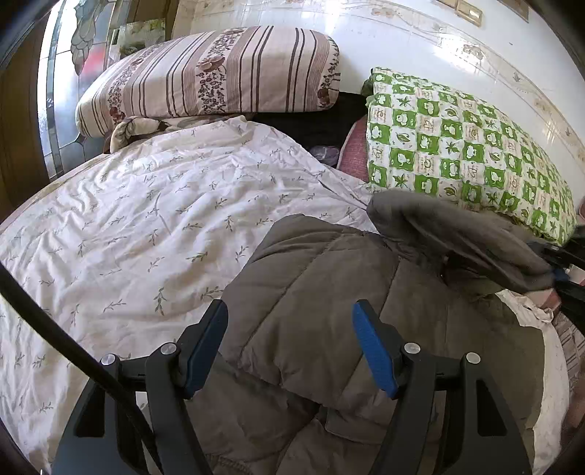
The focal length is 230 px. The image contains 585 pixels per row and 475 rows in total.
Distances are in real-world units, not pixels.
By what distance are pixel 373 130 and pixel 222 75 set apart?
1.077 ft

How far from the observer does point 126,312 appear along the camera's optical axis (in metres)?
0.165

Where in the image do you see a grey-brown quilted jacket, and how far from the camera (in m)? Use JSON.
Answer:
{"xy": [321, 292], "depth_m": 0.171}

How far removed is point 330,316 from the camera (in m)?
0.156

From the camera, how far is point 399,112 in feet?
1.071

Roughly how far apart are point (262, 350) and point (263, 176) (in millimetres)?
315

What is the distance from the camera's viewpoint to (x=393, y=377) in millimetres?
59

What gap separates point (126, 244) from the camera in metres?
0.222

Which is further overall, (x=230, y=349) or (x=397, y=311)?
(x=397, y=311)

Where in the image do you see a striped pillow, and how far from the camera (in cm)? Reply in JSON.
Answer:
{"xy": [219, 73], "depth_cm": 35.2}

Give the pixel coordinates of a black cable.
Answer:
(55, 329)

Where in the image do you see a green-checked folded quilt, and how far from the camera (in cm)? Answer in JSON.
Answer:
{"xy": [457, 139], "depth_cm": 29.1}

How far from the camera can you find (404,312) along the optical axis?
16.2 centimetres

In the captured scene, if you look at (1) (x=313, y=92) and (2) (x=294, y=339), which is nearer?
(2) (x=294, y=339)

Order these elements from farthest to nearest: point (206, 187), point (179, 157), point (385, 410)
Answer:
point (179, 157)
point (206, 187)
point (385, 410)

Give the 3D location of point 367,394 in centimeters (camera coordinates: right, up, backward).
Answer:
(5.0, -9.9, -11.8)

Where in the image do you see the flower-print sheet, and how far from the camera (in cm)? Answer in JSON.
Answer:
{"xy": [146, 226], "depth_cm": 25.2}

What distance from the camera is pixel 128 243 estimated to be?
8.82 inches

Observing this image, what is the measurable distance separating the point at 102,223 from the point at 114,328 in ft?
0.568

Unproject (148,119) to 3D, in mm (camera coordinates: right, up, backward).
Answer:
(-333, 291, -387)

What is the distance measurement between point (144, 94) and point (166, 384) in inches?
23.23

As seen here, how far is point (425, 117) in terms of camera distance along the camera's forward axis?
310mm
